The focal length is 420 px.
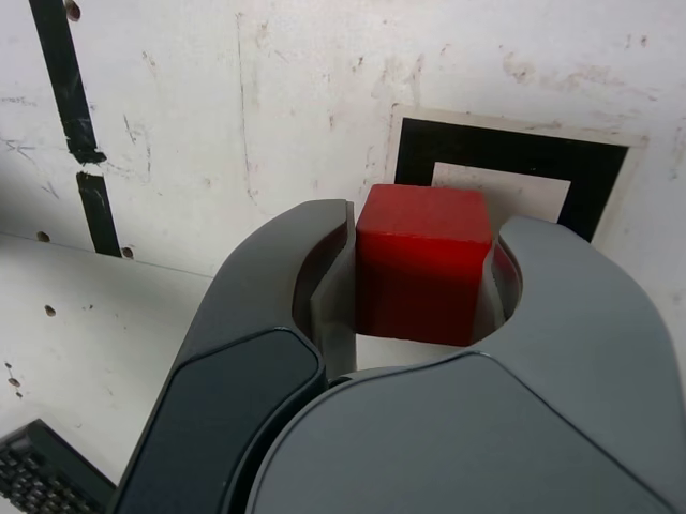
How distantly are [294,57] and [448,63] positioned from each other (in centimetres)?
6.8

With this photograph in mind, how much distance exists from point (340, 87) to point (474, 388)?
6.37 inches

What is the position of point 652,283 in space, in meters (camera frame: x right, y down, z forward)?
(0.151, 0.012, 0.199)

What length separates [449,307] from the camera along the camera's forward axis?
0.118 meters

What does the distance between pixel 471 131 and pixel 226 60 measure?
0.118 m

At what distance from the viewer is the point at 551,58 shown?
166 mm

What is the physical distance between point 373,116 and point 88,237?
20.0 cm

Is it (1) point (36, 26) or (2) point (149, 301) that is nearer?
(1) point (36, 26)

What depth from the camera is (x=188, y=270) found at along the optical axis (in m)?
0.263

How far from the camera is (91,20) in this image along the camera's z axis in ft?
0.660

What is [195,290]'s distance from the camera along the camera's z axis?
0.269 m

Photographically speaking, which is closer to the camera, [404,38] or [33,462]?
[404,38]

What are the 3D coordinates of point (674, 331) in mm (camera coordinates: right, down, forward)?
(169, 37, 208)

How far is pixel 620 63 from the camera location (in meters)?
0.161

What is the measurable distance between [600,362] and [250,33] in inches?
7.43

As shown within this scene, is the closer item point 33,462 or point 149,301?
point 149,301

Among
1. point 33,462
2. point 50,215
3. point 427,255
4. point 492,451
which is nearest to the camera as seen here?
point 492,451

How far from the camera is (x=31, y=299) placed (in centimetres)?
31.0

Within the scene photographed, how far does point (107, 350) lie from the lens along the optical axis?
319 millimetres

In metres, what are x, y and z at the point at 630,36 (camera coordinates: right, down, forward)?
(0.110, -0.083, 0.157)

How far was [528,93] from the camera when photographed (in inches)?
6.83

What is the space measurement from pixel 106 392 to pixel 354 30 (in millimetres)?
335

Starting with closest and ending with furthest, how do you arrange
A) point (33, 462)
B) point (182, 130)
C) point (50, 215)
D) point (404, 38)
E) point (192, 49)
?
point (404, 38) → point (192, 49) → point (182, 130) → point (50, 215) → point (33, 462)
